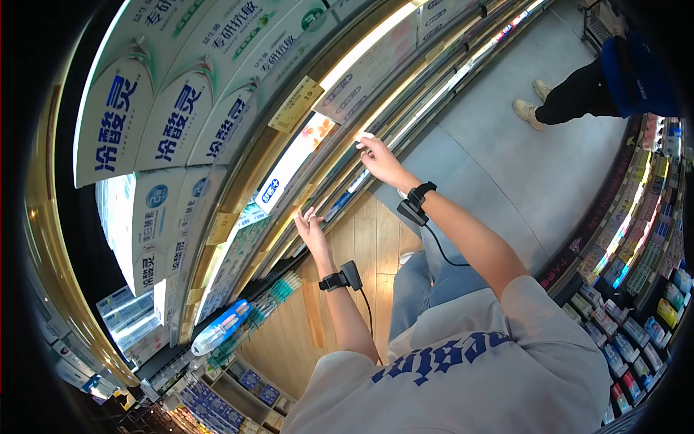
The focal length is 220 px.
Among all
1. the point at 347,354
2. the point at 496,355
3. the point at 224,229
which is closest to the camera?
the point at 496,355

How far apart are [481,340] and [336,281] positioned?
0.334 metres

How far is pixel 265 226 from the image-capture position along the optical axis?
0.477 metres

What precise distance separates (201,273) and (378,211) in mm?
1156

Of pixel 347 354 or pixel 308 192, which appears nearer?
pixel 347 354

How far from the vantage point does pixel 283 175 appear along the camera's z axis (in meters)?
0.414

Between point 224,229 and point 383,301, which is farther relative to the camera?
point 383,301

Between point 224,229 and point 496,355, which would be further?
point 224,229

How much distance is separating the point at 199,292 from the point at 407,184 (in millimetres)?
465

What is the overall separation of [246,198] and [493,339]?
0.376m

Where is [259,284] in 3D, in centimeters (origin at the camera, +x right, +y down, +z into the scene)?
(-43.7, 26.2, 84.4)

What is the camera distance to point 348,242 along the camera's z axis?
1.470m

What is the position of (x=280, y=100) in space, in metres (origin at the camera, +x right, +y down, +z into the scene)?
(-0.082, -0.121, 0.186)

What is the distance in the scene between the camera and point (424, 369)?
259 mm

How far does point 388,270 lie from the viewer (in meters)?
1.463

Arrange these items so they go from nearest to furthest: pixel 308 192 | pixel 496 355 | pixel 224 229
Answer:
1. pixel 496 355
2. pixel 224 229
3. pixel 308 192

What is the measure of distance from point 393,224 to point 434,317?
3.070ft

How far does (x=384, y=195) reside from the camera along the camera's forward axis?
1.333 m

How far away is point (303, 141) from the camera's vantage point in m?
0.387

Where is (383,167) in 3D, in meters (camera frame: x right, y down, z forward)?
(0.043, -0.113, 0.446)

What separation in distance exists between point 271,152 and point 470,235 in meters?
0.318

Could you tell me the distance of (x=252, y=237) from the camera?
0.450 meters

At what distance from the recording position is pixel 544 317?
0.583 ft
